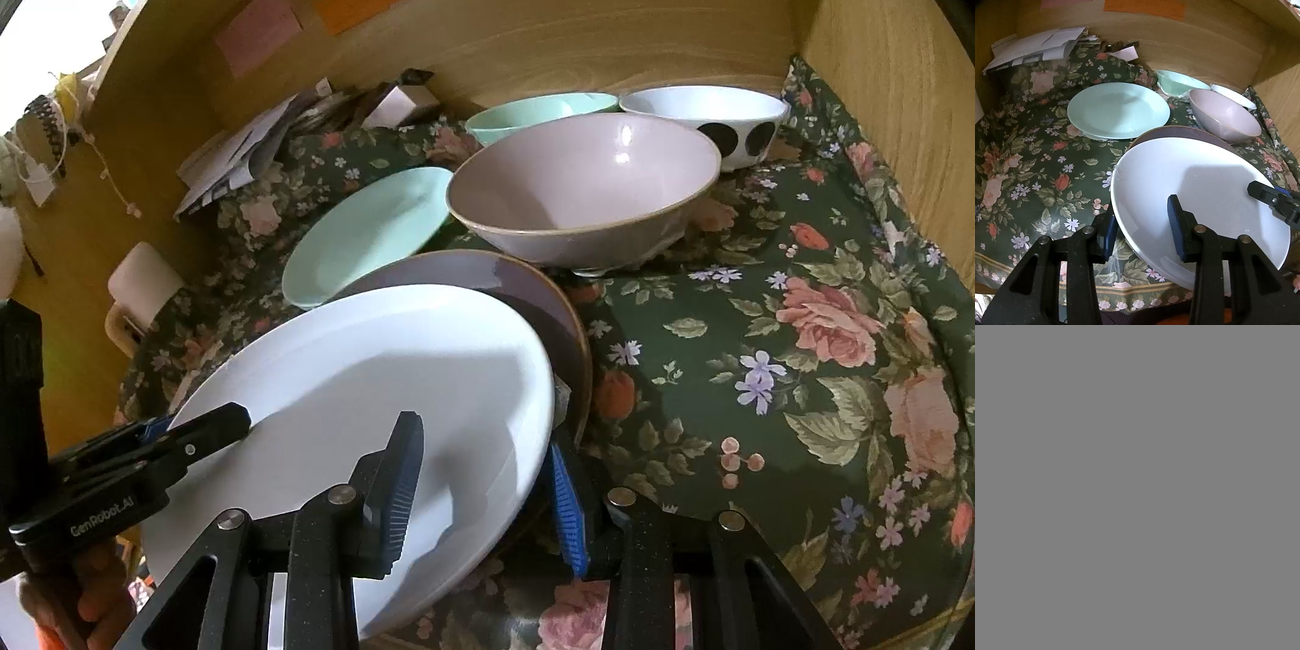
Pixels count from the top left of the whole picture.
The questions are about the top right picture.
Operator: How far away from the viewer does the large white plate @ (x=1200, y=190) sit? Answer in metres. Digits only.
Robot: 0.150
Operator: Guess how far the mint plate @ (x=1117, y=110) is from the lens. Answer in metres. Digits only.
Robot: 0.271
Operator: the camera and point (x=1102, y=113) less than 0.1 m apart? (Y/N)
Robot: N.
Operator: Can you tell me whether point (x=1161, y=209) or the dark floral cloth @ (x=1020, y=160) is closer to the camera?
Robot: point (x=1161, y=209)
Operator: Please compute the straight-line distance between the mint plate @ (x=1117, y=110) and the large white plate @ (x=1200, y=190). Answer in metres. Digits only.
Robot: 0.203
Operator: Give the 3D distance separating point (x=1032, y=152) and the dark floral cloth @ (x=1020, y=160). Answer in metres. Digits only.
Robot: 0.022
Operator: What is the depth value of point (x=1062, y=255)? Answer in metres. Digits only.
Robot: 0.066
